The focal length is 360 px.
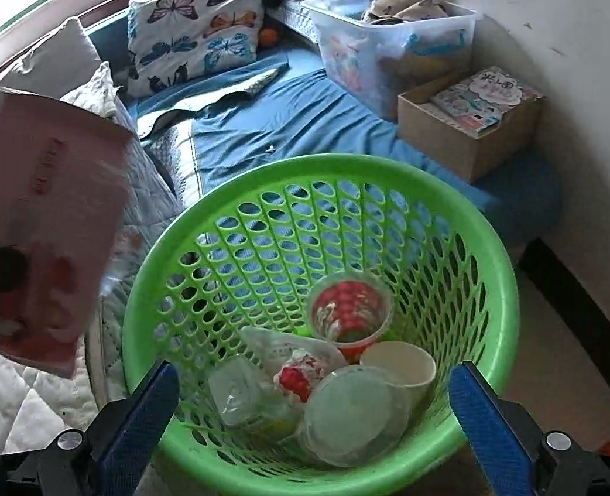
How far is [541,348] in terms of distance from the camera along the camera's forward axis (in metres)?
0.733

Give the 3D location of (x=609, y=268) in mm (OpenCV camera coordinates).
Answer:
(663, 35, 580)

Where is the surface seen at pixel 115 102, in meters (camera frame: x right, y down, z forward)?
(-0.274, -0.212, 0.441)

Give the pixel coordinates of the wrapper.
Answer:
[42, 239]

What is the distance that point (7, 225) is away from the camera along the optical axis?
10.9 centimetres

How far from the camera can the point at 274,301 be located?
39.1 centimetres

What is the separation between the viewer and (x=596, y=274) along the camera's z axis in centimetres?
62.1

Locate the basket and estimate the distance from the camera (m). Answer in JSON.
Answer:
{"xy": [499, 263], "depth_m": 0.214}

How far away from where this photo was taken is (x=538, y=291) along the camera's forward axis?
2.729 feet

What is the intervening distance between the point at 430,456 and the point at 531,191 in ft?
2.133

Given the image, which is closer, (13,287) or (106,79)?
(13,287)

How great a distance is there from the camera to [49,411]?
0.160m

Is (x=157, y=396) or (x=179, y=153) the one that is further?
(x=179, y=153)

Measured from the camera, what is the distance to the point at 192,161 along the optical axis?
0.850m

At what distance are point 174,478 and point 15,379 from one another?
0.131 metres

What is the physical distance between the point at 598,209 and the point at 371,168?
62.4 cm

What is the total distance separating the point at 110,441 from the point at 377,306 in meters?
0.339

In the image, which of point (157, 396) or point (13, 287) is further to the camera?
point (13, 287)

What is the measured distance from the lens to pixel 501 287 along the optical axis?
20.5cm
